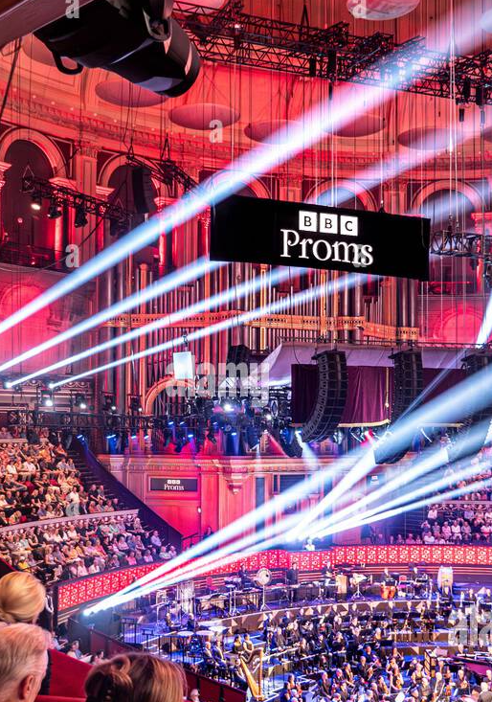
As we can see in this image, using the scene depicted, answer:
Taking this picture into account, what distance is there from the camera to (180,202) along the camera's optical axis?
25874mm

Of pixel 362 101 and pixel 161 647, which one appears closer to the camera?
pixel 161 647

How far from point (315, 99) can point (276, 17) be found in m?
2.77

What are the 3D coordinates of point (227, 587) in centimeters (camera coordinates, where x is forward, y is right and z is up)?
(2105, -49, -616)

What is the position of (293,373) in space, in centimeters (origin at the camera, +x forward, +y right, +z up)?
(1793, 102, -50)

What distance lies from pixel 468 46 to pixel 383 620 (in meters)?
17.7

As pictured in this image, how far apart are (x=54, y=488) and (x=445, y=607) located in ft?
34.0

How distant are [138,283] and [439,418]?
10.5 meters

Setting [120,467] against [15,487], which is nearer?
[15,487]

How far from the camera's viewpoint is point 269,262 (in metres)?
5.27

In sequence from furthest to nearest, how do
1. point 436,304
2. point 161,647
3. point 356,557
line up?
1. point 436,304
2. point 356,557
3. point 161,647

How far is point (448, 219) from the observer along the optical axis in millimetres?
28662

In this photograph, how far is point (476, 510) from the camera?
2552 cm

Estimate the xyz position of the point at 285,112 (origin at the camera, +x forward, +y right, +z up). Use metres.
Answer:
(27.61, 1.26, 7.64)

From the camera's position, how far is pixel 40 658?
2704mm

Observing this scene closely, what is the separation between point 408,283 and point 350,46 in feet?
34.1

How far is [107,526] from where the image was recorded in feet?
67.6

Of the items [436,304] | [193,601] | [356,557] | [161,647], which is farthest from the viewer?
[436,304]

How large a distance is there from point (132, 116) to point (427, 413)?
13.5 metres

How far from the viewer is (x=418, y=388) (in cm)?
1934

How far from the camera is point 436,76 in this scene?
2101cm

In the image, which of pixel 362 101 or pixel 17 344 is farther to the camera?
pixel 362 101

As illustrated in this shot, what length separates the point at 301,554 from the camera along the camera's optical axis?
2369 cm
